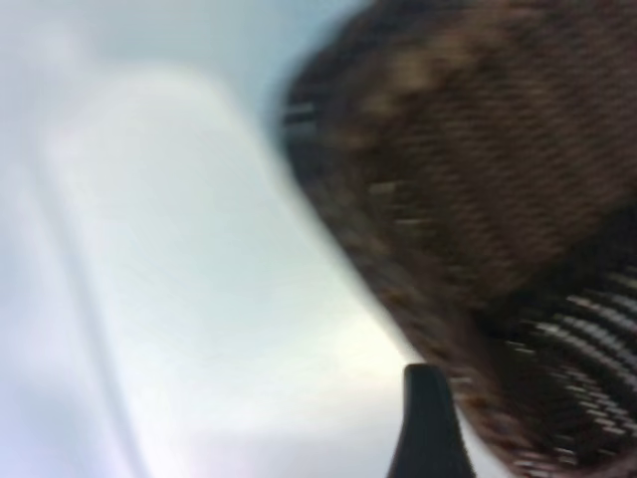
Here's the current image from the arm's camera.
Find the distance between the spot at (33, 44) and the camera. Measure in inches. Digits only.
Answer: 7.4
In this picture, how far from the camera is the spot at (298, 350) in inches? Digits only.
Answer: 9.0
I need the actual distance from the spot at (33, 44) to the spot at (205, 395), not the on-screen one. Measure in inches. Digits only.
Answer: 6.2
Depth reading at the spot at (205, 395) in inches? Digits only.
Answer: 9.2
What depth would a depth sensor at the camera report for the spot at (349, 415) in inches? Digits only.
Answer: 9.5
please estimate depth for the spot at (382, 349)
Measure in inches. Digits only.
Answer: 9.1
